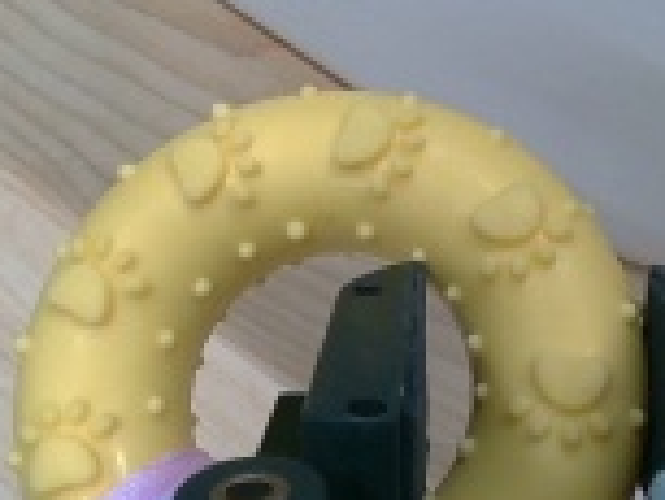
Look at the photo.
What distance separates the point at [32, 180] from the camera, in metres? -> 0.274 metres.
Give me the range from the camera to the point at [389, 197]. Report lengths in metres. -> Somewhere near 0.109 metres.
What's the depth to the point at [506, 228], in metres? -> Roughly 0.102 metres from the viewpoint.
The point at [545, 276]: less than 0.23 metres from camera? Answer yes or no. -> yes
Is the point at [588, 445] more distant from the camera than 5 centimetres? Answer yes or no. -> yes
